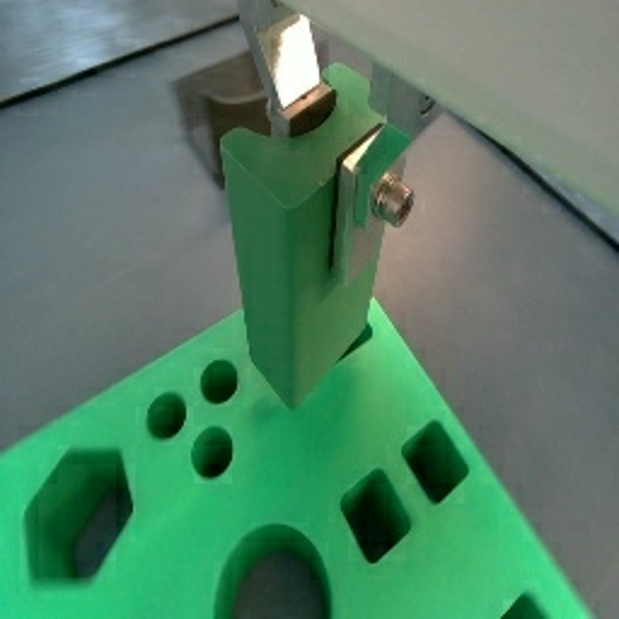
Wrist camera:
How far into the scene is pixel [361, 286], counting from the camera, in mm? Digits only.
176
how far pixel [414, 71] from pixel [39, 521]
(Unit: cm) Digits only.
22.8
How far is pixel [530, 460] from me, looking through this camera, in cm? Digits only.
24.8
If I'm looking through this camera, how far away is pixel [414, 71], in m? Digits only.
0.074
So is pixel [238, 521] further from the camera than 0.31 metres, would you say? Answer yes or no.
no
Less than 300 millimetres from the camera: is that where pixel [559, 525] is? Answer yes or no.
yes
